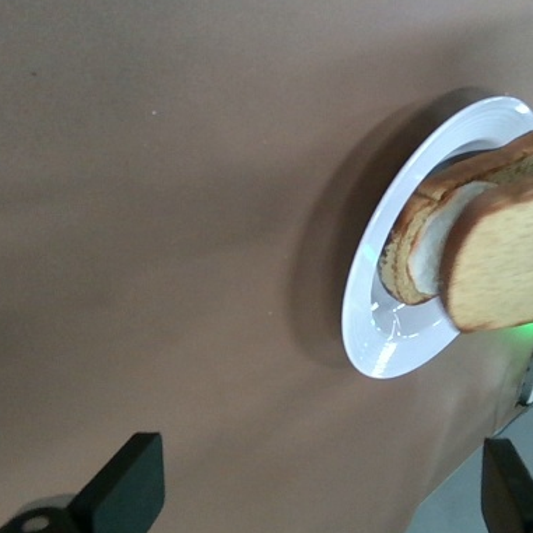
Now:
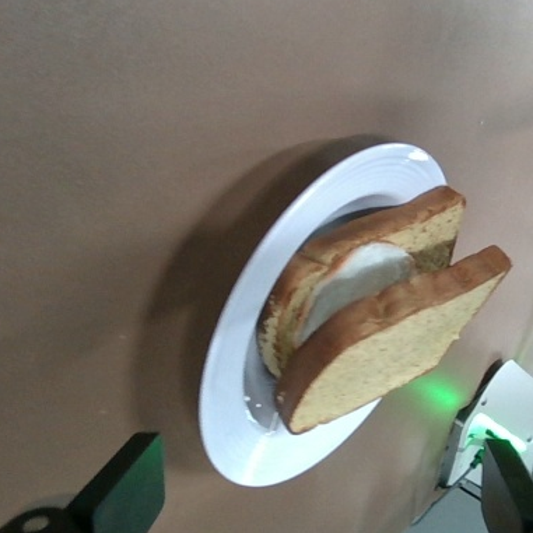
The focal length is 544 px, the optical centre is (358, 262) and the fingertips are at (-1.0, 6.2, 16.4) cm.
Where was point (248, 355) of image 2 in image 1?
[374, 276]
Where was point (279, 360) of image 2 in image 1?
[395, 278]
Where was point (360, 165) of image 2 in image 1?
[469, 116]
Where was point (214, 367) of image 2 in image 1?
[354, 277]
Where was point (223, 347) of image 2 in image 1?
[361, 261]
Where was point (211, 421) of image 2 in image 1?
[349, 322]
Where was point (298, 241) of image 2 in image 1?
[418, 179]
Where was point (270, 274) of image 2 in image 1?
[396, 208]
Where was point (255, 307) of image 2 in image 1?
[383, 233]
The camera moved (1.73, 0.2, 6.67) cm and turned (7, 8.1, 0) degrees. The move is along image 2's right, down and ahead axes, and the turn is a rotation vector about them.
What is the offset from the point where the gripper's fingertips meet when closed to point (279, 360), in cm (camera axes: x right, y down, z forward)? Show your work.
Match in image 1: (395, 278)
Lens distortion: small
Corrected for the turn = (395, 278) rotated by (-7, -8.1, 0) degrees = (318, 345)
Disparity in x = 318 − 279 = 39 px
Pixels from centre = 318 − 358 = -40 px
Depth = (focal length × move right − pixels from centre × move ahead) ÷ disparity = (544 × 1.73 − (-40) × 6.67) ÷ 39 = (941.12 − (-266.8)) ÷ 39 = 1207.92 ÷ 39 = 31.0 cm
Right of the camera = (x − centre x) × depth ÷ focal length = (279 − 358) × 31.0 ÷ 544 = -4.5 cm
Down from the camera = (y − centre y) × depth ÷ focal length = (360 − 262) × 31.0 ÷ 544 = 5.6 cm
From the fingertips = (right, down, depth) − fingertips = (-4.5, 5.6, 31.0) − (-1.0, 6.2, 16.4) = (-3.5, -0.6, 14.6) cm
Between the fingers? no
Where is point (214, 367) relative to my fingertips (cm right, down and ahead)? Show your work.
Match in image 1: (354, 277)
Lens distortion: small
Corrected for the turn = (354, 277) rotated by (-7, -8.1, 0) degrees = (276, 345)
Disparity in x = 276 − 214 = 62 px
Pixels from centre = 276 − 358 = -82 px
Depth = (focal length × move right − pixels from centre × move ahead) ÷ disparity = (544 × 1.73 − (-82) × 6.67) ÷ 62 = (941.12 − (-546.94)) ÷ 62 = 1488.06 ÷ 62 = 24.0 cm
Right of the camera = (x − centre x) × depth ÷ focal length = (214 − 358) × 24.0 ÷ 544 = -6.4 cm
Down from the camera = (y − centre y) × depth ÷ focal length = (367 − 262) × 24.0 ÷ 544 = 4.6 cm
From the fingertips = (right, down, depth) − fingertips = (-6.4, 4.6, 24.0) − (-1.0, 6.2, 16.4) = (-5.4, -1.6, 7.6) cm
Between the fingers? no
